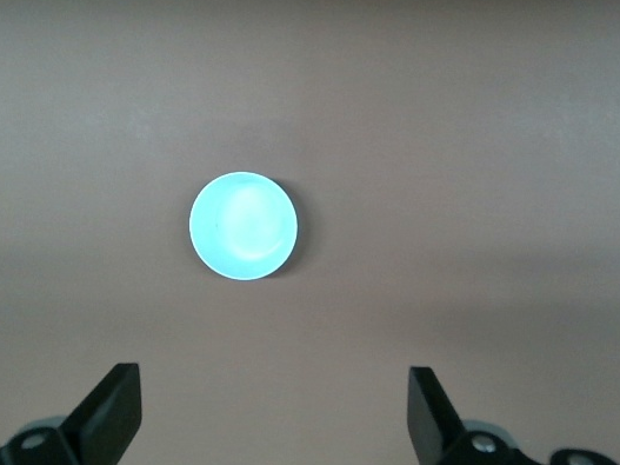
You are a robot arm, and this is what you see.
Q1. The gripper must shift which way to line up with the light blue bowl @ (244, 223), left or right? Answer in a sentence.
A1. Relative to the end effector, the light blue bowl falls on the left.

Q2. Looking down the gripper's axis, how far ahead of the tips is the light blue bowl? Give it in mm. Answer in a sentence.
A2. To be level with the light blue bowl, the gripper must still advance 382 mm.

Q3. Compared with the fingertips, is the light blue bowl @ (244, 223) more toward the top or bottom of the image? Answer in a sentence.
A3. The light blue bowl @ (244, 223) is closer to the top edge than the fingertips.

